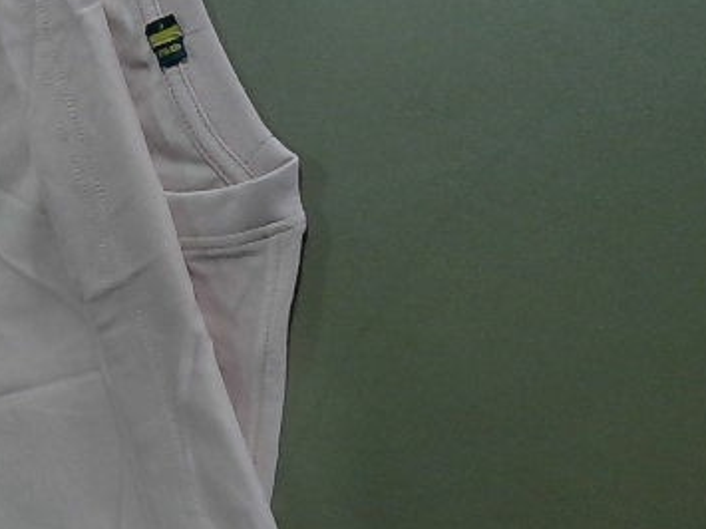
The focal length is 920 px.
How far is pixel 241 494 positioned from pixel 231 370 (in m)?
0.04

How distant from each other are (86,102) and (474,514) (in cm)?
19.1

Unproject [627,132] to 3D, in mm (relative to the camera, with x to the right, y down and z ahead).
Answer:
(86, -42, 296)

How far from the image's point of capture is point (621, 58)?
29.6 cm

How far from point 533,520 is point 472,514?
1.9 centimetres

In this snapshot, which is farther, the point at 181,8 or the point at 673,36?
the point at 181,8

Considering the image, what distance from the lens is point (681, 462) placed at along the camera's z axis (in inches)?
11.70

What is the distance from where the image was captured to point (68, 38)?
0.32 m

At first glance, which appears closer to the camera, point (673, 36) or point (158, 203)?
point (673, 36)

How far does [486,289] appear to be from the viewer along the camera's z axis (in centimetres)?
30.5

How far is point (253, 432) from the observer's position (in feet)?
1.05

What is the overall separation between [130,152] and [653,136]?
0.563 ft

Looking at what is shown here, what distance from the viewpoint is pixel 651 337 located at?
0.30 meters

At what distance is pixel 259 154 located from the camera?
1.029ft

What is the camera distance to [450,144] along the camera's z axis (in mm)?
305

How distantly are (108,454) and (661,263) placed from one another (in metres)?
0.20

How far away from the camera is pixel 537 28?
299mm

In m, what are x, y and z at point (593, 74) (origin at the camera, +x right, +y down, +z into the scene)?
(0.076, -0.061, 0.297)

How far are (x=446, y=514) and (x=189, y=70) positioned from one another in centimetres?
17.2

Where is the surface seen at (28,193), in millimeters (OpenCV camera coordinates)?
(-119, -26, 327)
